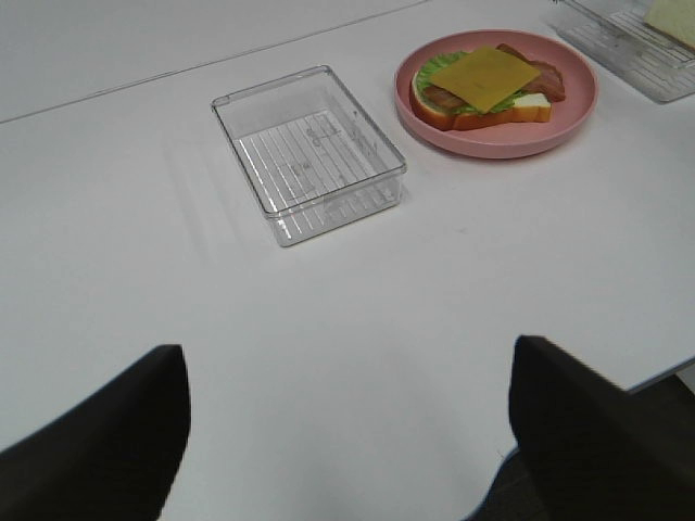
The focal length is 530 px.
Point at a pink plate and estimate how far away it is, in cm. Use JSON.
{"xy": [510, 140], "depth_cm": 54.1}
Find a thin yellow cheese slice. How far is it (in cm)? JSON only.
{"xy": [489, 75], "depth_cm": 57.0}
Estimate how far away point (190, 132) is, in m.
0.600
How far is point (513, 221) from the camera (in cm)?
47.8
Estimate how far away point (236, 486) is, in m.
0.346
